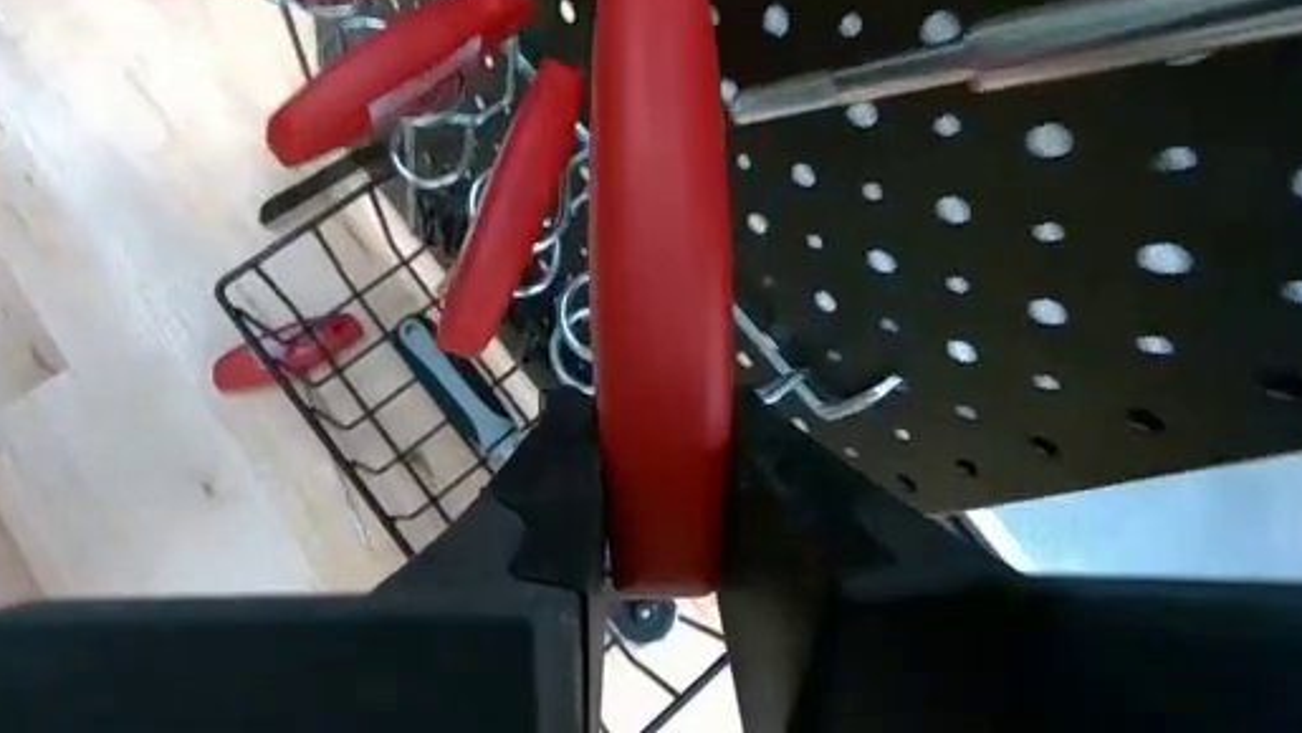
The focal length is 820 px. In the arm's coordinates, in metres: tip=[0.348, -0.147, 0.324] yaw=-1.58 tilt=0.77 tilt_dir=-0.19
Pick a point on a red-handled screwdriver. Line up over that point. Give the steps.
Red-handled screwdriver: at (658, 203)
Where the gripper would land: (652, 420)
Gap right in the picture ≈ -0.006 m
Gap up in the picture ≈ 0.016 m
Picture right, in the arm's axes = (cos(yaw), sin(yaw)) = (cos(-1.58), sin(-1.58)) = (-0.009, -1.000)
Picture up, in the arm's axes = (-sin(yaw), cos(yaw)) = (1.000, -0.009)
Move = gap right × picture right + gap up × picture up = -0.006 × (-0.009, -1.000) + 0.016 × (1.000, -0.009) = (0.016, 0.006) m
New position = tip + move = (0.348, -0.147) + (0.016, 0.006) = (0.364, -0.141) m
Distance to move = √(0.016² + 0.006²) = 0.017 m
Lined up to begin with (within 0.02 m)? 0.017 < 0.02, so yes
